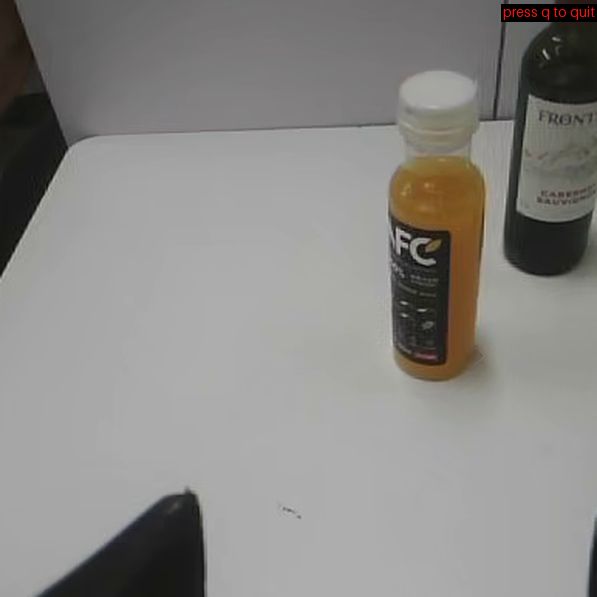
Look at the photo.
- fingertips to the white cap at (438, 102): 272 mm
